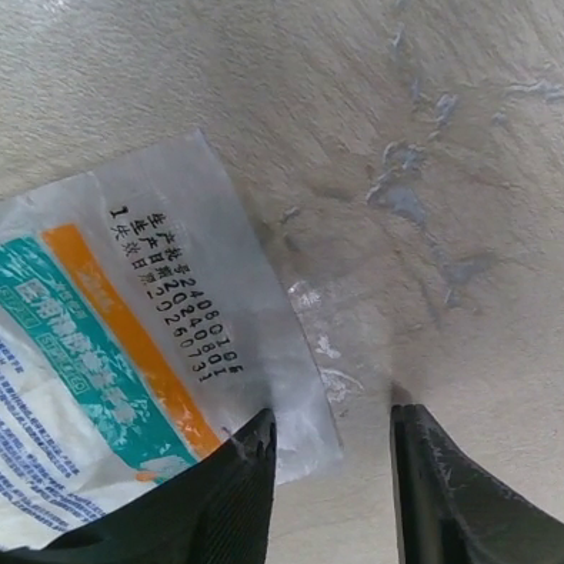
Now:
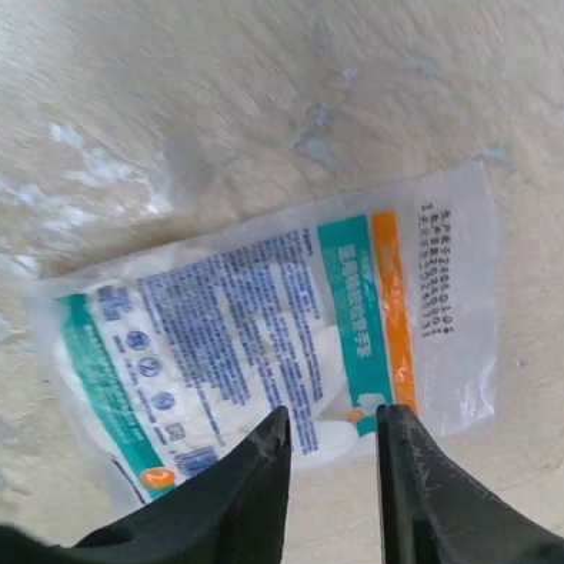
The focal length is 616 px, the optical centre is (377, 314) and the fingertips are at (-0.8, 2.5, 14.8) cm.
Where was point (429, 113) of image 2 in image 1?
[549, 146]
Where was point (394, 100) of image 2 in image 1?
[504, 133]
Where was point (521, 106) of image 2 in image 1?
out of view
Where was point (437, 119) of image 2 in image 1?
[560, 152]
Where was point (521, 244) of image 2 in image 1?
out of view
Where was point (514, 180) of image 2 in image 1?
out of view
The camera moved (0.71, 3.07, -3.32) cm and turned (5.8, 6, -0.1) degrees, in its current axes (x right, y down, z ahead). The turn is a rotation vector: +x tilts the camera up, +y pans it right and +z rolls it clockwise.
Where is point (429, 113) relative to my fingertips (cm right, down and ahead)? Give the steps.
Match in image 1: (549, 146)
Lens distortion: small
Without the rotation = (549, 146) rotated by (-5.8, -6, 0.1) degrees = (478, 215)
Shift in y = 215 - 113 = 102 px
Pixels from centre = 215 - 314 = -99 px
Depth = (focal length * move down - pixels from centre * move ahead) / shift = (616 * 3.07 - (-99) * (-3.32)) / 102 = (1891.12 - 328.68) / 102 = 1562.44 / 102 = 15.3 cm
Right of the camera = (x - centre x) * depth / focal length = (429 - 377) * 15.3 / 616 = 1.3 cm
Down from the camera = (y - centre y) * depth / focal length = (113 - 314) * 15.3 / 616 = -5.0 cm
From the fingertips = (right, down, depth) - fingertips = (1.3, -5.0, 15.3) - (-0.8, 2.5, 14.8) = (2.1, -7.5, 0.5) cm
Would the fingertips close on that exact spot? no
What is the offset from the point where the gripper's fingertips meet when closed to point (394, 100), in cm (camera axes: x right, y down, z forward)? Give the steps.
Match in image 1: (504, 133)
Lens distortion: small
Without the rotation = (504, 133) rotated by (-5.8, -6, 0.1) degrees = (436, 201)
Shift in y = 201 - 100 = 101 px
Pixels from centre = 201 - 314 = -113 px
Depth = (focal length * move down - pixels from centre * move ahead) / shift = (616 * 3.07 - (-113) * (-3.32)) / 101 = (1891.12 - 375.16) / 101 = 1515.96 / 101 = 15.0 cm
Right of the camera = (x - centre x) * depth / focal length = (394 - 377) * 15.0 / 616 = 0.4 cm
Down from the camera = (y - centre y) * depth / focal length = (100 - 314) * 15.0 / 616 = -5.2 cm
From the fingertips = (right, down, depth) - fingertips = (0.4, -5.2, 15.0) - (-0.8, 2.5, 14.8) = (1.2, -7.7, 0.2) cm
Would the fingertips close on that exact spot? no
